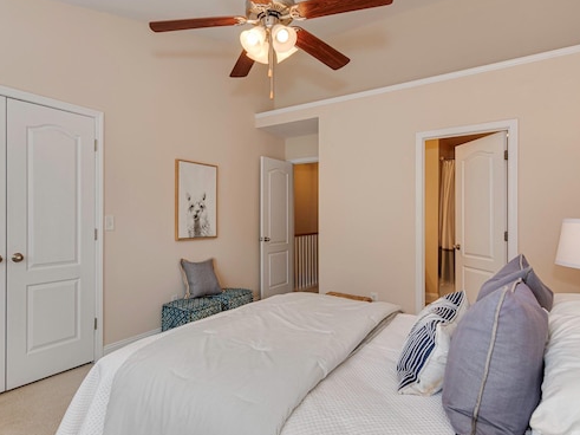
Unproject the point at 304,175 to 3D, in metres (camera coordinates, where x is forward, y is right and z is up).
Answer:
(6.77, 0.25, 0.80)

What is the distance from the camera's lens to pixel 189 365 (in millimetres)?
1285

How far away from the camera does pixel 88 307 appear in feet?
9.39

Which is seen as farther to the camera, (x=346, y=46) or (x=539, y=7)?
(x=346, y=46)

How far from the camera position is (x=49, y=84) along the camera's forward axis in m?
2.60

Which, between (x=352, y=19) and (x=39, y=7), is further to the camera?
(x=352, y=19)

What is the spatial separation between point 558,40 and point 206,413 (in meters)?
4.05

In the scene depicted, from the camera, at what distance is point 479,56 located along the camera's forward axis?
143 inches

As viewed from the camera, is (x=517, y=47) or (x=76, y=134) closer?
(x=76, y=134)

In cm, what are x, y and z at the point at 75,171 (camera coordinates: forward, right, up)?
(276, -174, 37)

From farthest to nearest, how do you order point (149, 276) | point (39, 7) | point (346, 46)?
point (346, 46)
point (149, 276)
point (39, 7)

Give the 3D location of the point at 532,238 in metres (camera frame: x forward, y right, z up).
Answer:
(2.96, 1.93, -0.17)

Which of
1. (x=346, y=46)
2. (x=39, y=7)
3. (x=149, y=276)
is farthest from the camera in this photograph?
(x=346, y=46)

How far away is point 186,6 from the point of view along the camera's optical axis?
10.2 ft

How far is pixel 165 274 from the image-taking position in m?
3.45

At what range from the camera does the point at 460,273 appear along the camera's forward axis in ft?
12.1

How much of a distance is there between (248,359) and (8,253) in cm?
213

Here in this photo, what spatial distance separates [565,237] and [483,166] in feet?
4.35

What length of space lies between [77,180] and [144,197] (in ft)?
2.02

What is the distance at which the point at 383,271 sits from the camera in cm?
358

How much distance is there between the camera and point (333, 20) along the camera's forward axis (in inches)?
151

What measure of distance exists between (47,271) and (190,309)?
3.88 feet

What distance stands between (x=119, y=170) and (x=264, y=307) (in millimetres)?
1934
